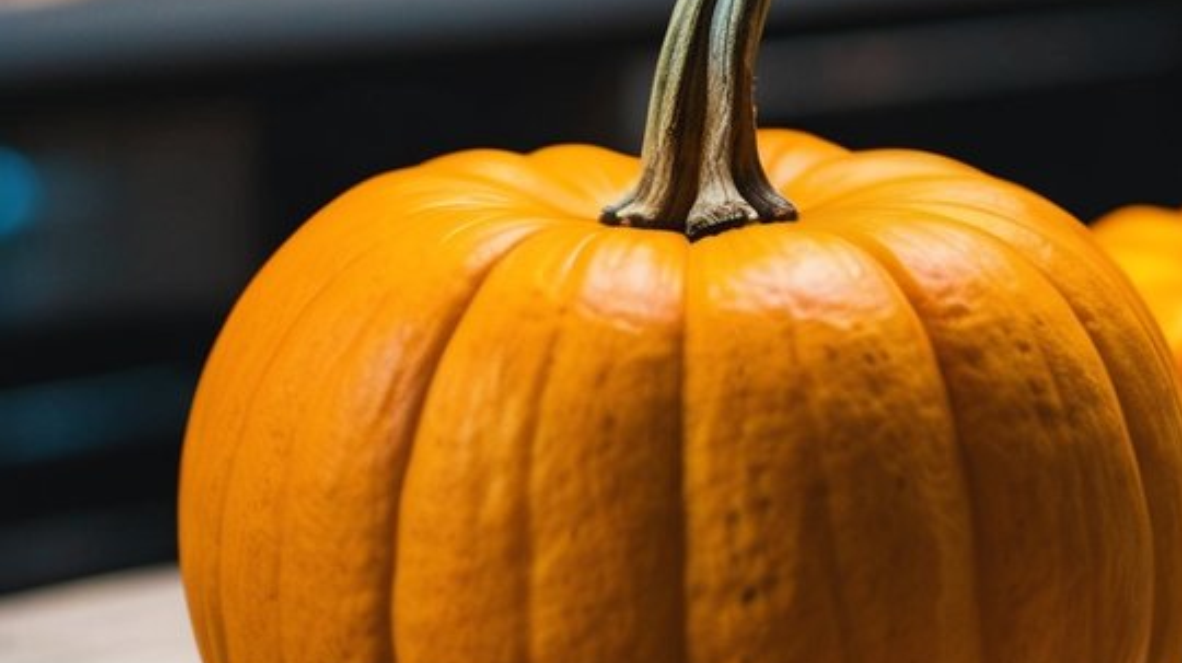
Tell me how far into the scene the pumpkin near (692, 493) sits, measured from the camera. I need it in mm. Spell it out.
seven hundred ninety-three millimetres
